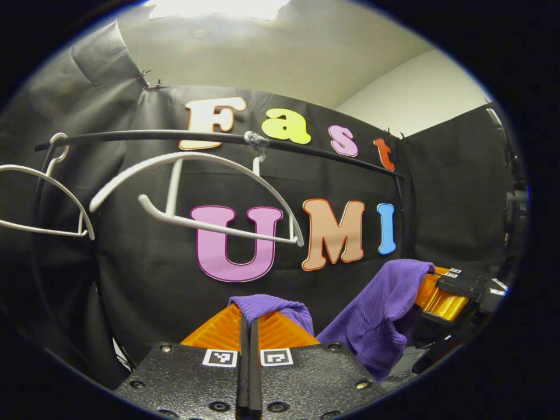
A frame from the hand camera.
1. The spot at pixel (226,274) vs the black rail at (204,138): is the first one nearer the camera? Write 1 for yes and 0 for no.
0
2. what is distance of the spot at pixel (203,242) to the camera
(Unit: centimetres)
It's 53.6 cm away.
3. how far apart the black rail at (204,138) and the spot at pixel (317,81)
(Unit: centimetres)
Estimated: 224.3 cm.
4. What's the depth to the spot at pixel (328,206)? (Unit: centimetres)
I'd say 69.0 cm.
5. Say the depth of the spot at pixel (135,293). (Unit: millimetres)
About 385 mm.
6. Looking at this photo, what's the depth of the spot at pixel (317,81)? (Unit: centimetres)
Maybe 169.0 cm.
